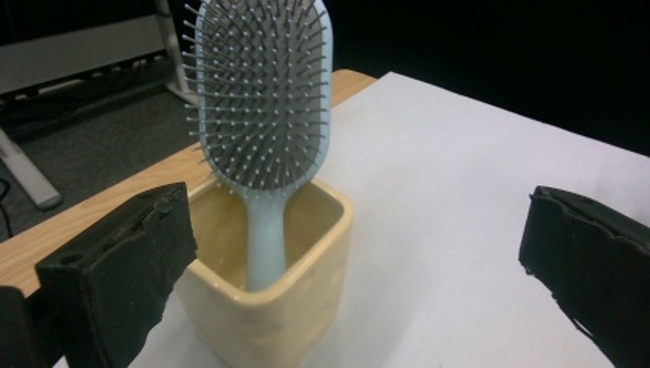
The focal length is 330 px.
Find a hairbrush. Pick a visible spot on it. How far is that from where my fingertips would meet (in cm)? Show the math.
Where the fingertips would meet: pixel (354, 190), depth ≈ 11.2 cm
Hairbrush: pixel (262, 40), depth ≈ 15.5 cm
Ahead = object depth - fingertip depth = 15.5 - 11.2 = 4.3 cm
Right of the fingertips ≈ -3.9 cm
Down from the fingertips ≈ -6.9 cm
Straight-line distance = sqrt(ahead^2 + right^2 + down^2) = sqrt(4.3^2 + (-3.9)^2 + (-6.9)^2) = 9.0 cm
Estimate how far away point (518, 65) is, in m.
0.647
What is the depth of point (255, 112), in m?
0.166
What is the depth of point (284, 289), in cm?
14.1
